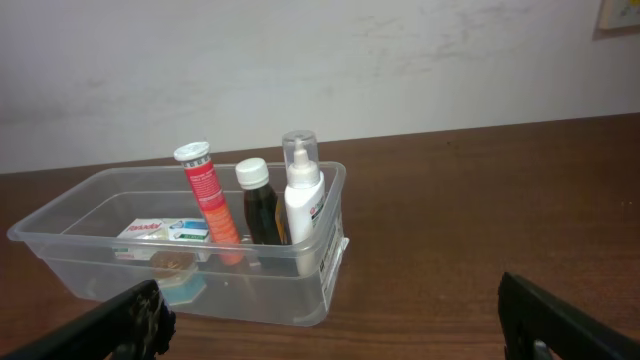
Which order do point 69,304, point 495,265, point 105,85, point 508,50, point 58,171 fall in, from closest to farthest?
point 495,265 → point 69,304 → point 508,50 → point 105,85 → point 58,171

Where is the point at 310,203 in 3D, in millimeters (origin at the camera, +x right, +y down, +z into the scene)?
(-6, 21, 281)

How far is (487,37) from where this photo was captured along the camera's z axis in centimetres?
52.6

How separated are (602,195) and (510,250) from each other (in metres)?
0.154

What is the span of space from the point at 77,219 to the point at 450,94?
590mm

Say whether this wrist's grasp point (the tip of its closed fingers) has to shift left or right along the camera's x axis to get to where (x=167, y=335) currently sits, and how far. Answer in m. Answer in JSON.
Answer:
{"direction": "left", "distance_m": 0.043}

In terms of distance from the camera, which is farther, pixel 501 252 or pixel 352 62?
pixel 352 62

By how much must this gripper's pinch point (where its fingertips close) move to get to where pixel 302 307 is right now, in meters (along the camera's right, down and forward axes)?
(-0.012, 0.072, 0.174)

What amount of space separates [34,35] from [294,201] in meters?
0.673

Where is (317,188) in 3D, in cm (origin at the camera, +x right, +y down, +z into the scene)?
(0.0, 0.8, 28.4)

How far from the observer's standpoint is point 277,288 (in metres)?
0.263

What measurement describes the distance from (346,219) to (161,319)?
0.328 m

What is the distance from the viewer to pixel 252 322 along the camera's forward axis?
296 millimetres

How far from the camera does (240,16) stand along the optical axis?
55.2cm

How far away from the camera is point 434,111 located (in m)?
0.595

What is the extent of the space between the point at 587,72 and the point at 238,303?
2.105 ft

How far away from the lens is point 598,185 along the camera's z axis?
385 mm

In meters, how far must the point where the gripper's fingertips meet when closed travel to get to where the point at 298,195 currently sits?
0.187

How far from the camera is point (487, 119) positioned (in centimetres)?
59.1

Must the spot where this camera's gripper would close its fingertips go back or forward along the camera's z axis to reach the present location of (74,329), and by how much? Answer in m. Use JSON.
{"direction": "back", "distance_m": 0.030}

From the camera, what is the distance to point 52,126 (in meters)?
0.697

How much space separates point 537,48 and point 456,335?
1.641 ft

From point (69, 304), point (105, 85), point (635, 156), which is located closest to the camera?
point (69, 304)

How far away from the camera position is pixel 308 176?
0.280 m

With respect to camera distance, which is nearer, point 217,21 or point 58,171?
point 217,21

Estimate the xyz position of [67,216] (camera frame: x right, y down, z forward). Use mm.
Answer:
(-283, 43, 364)

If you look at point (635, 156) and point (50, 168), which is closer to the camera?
point (635, 156)
